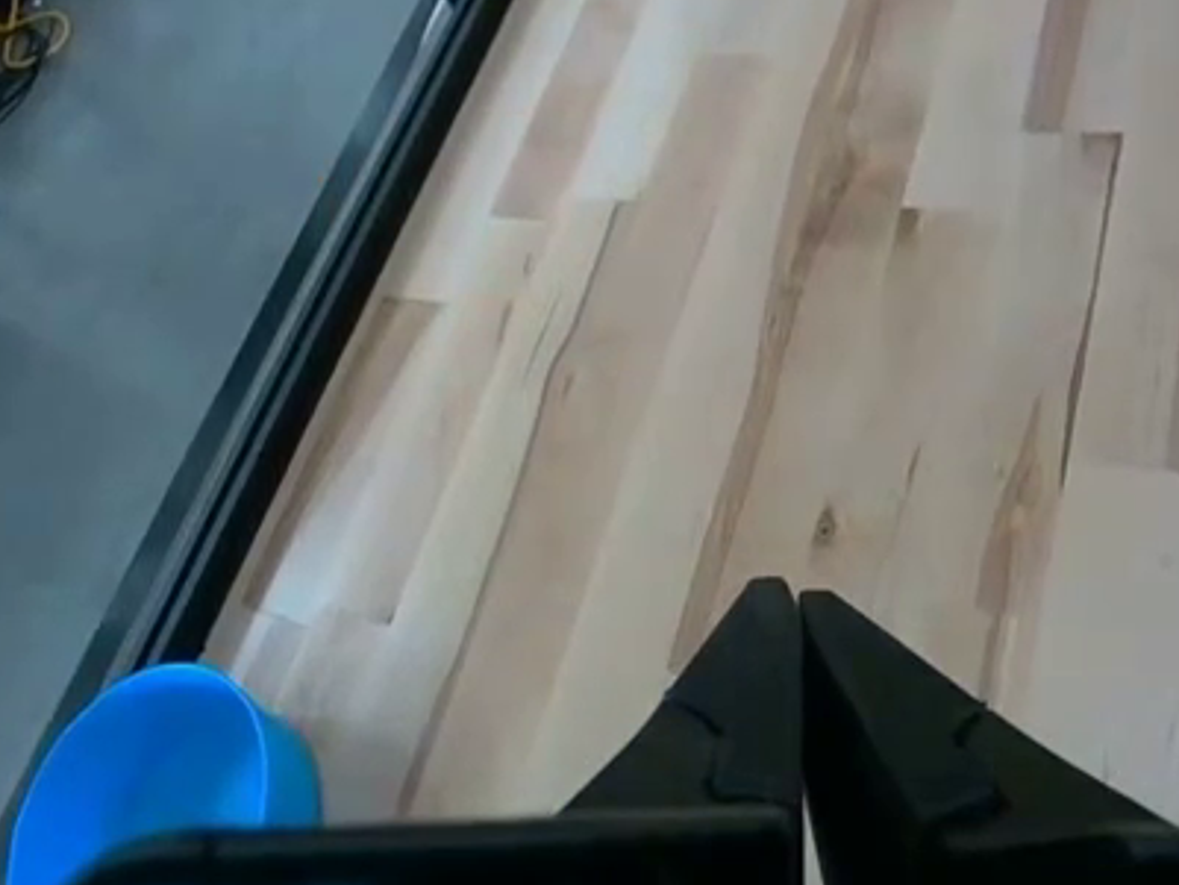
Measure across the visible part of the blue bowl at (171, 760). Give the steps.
Physical size: about 12.1 cm
Edge pixels: (6, 866), (278, 720)
Apparent size = sqrt((278 - 6)^2 + (866 - 720)^2) = 309 px
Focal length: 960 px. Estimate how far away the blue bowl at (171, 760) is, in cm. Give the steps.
Distance = focal length * physical size / apparent size = 960 * 12.1 / 309 = 37.6 cm
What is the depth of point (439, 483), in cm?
44.3
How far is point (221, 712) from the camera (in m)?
0.395
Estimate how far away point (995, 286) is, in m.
0.397
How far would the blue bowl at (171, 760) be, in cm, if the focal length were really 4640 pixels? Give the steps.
Distance = focal length * physical size / apparent size = 4640 * 12.1 / 309 = 181.7 cm
